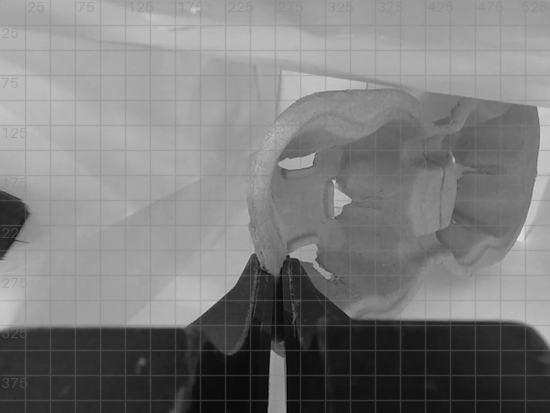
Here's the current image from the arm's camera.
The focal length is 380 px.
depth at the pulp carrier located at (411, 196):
168 millimeters
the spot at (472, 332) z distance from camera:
34 millimeters
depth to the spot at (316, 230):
164 millimeters
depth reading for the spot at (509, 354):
32 millimeters
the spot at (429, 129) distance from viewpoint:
166 millimeters
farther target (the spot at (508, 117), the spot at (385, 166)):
The spot at (508, 117)
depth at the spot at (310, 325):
79 millimeters
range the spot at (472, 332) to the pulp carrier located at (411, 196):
142 millimeters
